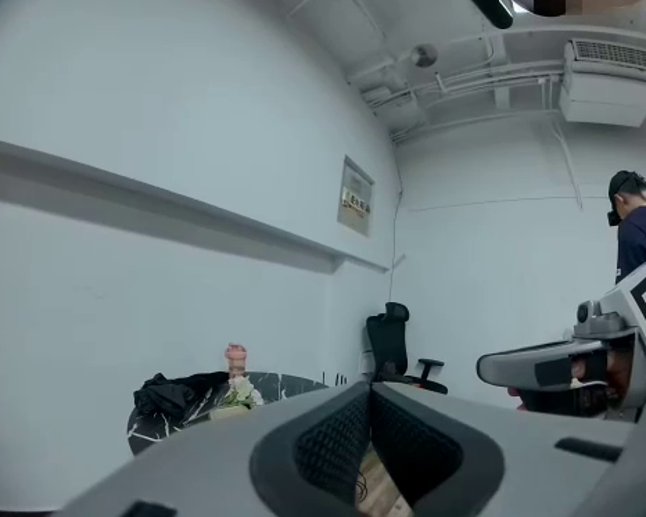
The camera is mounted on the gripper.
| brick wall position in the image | No brick wall in view |
